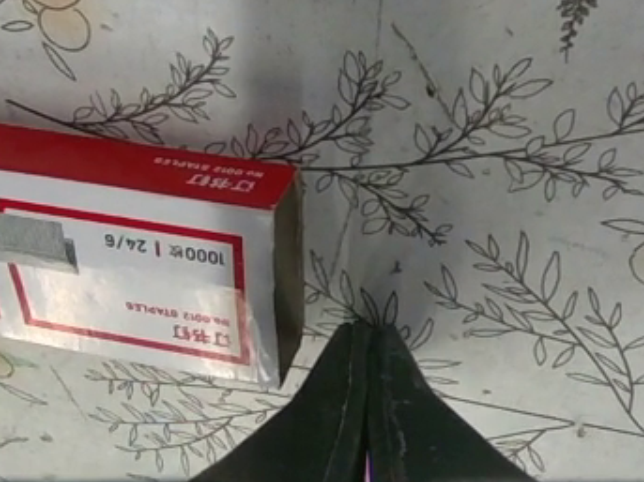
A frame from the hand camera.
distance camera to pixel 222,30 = 12.4 centimeters
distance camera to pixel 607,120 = 11.6 centimeters
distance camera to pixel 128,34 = 12.9 centimeters
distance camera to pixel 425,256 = 13.8 centimeters
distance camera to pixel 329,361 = 11.9 centimeters
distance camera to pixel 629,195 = 12.2 centimeters
